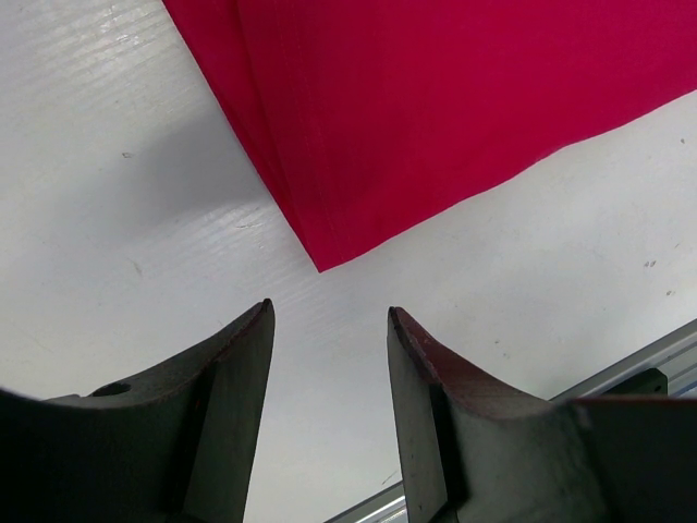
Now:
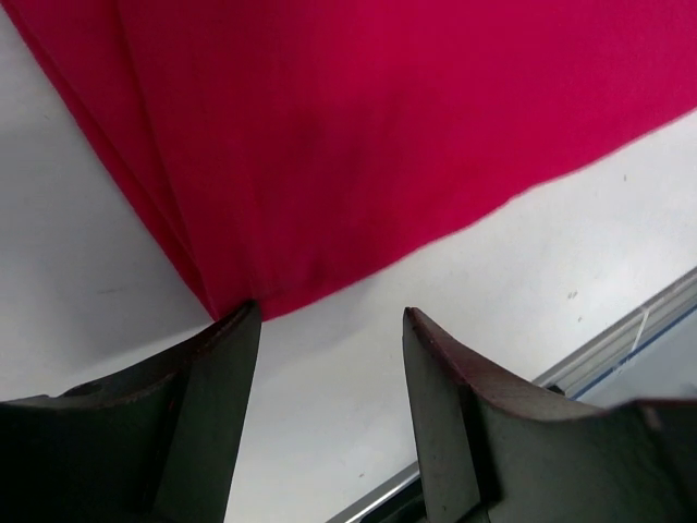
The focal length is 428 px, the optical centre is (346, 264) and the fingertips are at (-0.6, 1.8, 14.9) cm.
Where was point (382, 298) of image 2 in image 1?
[439, 248]
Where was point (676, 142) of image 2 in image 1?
out of view
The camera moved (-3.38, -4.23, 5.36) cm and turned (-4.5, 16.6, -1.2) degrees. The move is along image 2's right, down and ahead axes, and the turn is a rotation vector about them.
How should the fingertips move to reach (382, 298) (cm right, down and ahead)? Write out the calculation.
Same point in image 1: (439, 248)
Lens distortion: small
Corrected for the turn = (439, 248) rotated by (4.5, -16.6, 1.2) degrees = (314, 215)
Parallax in y = 215 − 298 = -83 px
Pixels from centre = 215 − 264 = -49 px
Depth = (focal length × move down − pixels from centre × move ahead) / parallax = (428 × (-4.23) − (-49) × 5.36) / (-83) = (-1810.44 − (-262.64)) / (-83) = -1547.8 / (-83) = 18.6 cm
Right of the camera = (x − centre x) × depth / focal length = (382 − 346) × 18.6 / 428 = 1.6 cm
Down from the camera = (y − centre y) × depth / focal length = (298 − 264) × 18.6 / 428 = 1.5 cm
Offset = (right, down, depth) − fingertips = (1.6, 1.5, 18.6) − (-0.6, 1.8, 14.9) = (2.2, -0.3, 3.7) cm
Would closing now pinch that exact spot? no
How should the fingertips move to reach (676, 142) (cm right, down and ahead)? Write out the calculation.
Same point in image 1: out of view, so can't triangulate
Depth by eye ≈ 23.9 cm
Right of the camera ≈ 18.7 cm
Down from the camera ≈ -6.9 cm
Offset = (right, down, depth) − fingertips = (18.7, -6.9, 23.9) − (-0.6, 1.8, 14.9) = (19.3, -8.7, 9.0) cm
Would closing now pinch that exact spot? no
